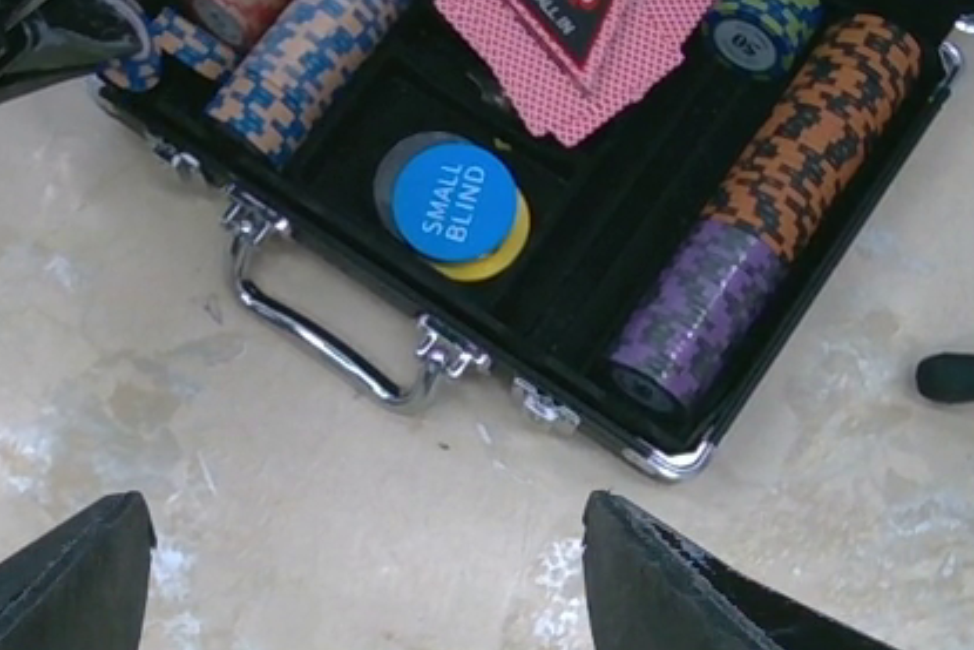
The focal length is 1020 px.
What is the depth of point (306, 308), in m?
0.429
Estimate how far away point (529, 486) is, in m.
0.407
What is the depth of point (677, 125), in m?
0.424
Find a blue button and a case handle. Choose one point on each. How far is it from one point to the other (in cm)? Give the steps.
Blue button: pixel (451, 191), depth: about 41.0 cm
Case handle: pixel (444, 355), depth: about 38.6 cm
Offset in the image plane: about 6.7 cm
Depth offset = 41.0 - 38.6 = 2.4 cm
Distance = sqrt(offset in the image plane^2 + depth offset^2) = sqrt(6.7^2 + 2.4^2) = 7.1 cm
